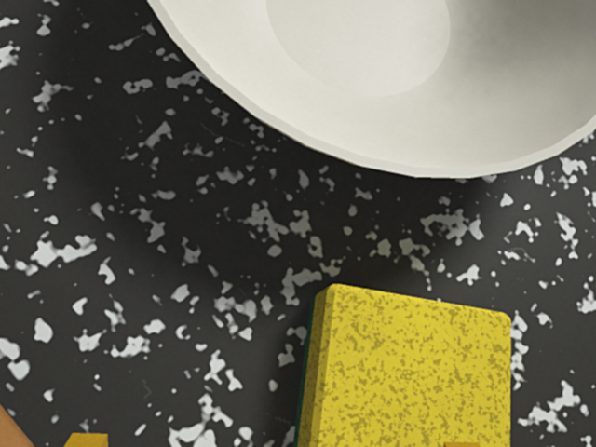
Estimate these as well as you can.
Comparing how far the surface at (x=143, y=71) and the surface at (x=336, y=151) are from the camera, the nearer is the surface at (x=336, y=151).
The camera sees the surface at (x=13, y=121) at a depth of 18.0 cm.
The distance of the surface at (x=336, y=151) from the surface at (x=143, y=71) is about 9.2 cm.
